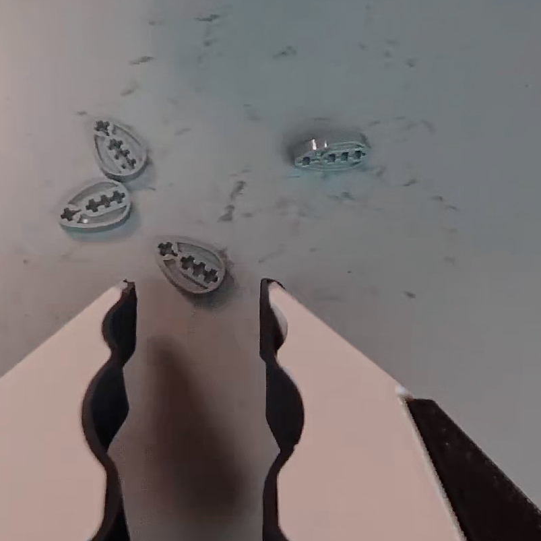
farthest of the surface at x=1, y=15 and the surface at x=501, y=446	the surface at x=1, y=15
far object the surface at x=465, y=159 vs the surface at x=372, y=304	the surface at x=465, y=159
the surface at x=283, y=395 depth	4.0 inches
